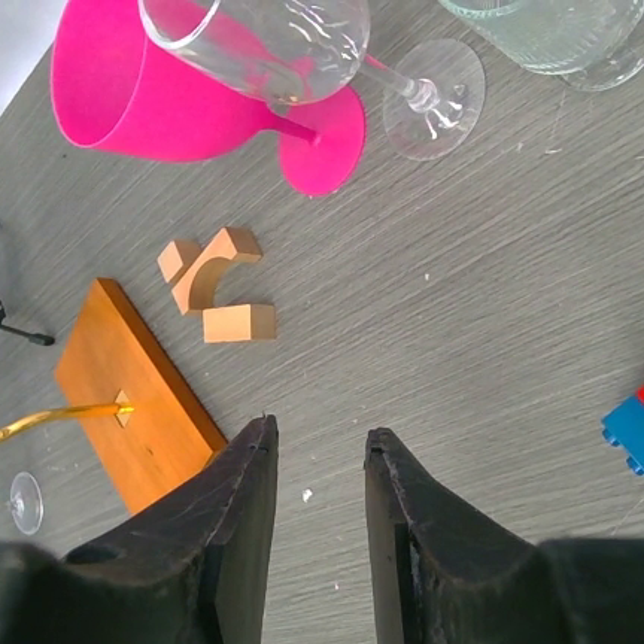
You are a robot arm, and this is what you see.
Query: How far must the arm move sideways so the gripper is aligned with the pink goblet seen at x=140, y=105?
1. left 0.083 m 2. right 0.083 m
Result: 1.
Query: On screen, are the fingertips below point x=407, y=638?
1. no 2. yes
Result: 1.
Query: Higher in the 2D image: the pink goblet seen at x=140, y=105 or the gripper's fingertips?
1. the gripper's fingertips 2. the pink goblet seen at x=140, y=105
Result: 2.
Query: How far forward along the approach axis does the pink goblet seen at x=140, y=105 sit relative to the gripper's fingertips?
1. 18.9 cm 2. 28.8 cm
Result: 1.
